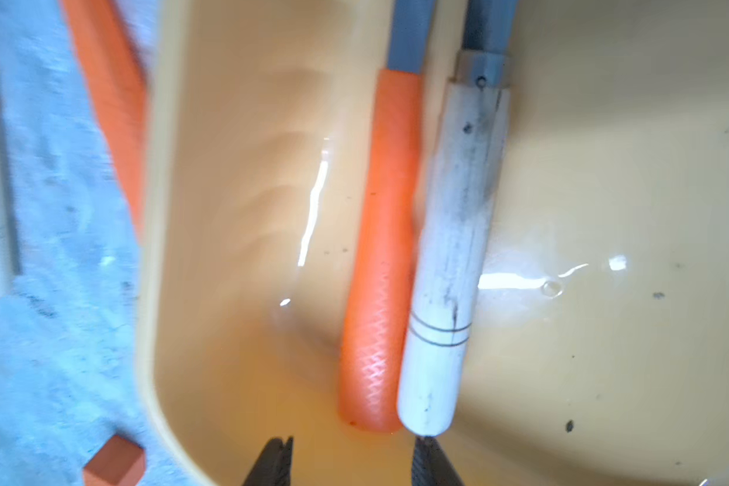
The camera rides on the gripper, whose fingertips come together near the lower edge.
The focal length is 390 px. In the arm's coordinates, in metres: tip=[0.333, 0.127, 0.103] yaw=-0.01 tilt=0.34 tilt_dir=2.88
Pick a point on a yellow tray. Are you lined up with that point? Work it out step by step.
Yellow tray: at (686, 303)
Spot straight below the gripper: (402, 307)
Error right in the image ≈ 0.094 m
Error up in the image ≈ 0.012 m
Image right, in the arm's axes = (cos(yaw), sin(yaw)) = (cos(-0.01), sin(-0.01)) = (1.000, -0.010)
Image up, in the arm's axes = (-sin(yaw), cos(yaw)) = (0.010, 1.000)
Move = error right × image right + error up × image up = 0.094 × (1.000, -0.010) + 0.012 × (0.010, 1.000) = (0.094, 0.011) m
Target = tip + move = (0.333, 0.127) + (0.094, 0.011) = (0.427, 0.138) m
Length of the move = √(0.094² + 0.011²) = 0.095 m
Lined up (within 0.02 m)? 0.095 ≥ 0.02, so no
